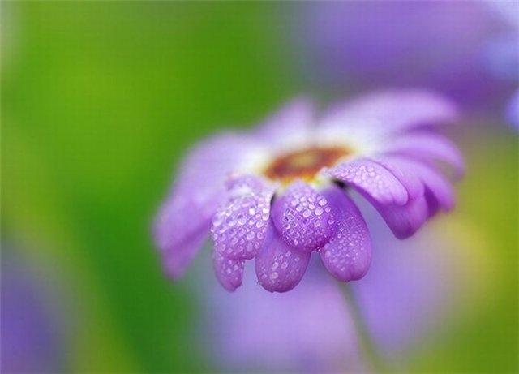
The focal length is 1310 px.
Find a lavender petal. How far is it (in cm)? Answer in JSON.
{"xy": [347, 239], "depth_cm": 13.3}
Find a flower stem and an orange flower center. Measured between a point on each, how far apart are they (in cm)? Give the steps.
Flower stem: pixel (364, 333), depth: about 15.3 cm
Orange flower center: pixel (303, 163), depth: about 14.9 cm
Gap in the image plane: about 2.1 cm
Depth gap = 15.3 - 14.9 = 0.4 cm
Total distance = sqrt(gap in the image plane^2 + depth gap^2) = sqrt(2.1^2 + 0.4^2) = 2.1 cm
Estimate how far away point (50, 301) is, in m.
0.181
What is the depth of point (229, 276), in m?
0.136
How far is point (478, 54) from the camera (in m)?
0.176
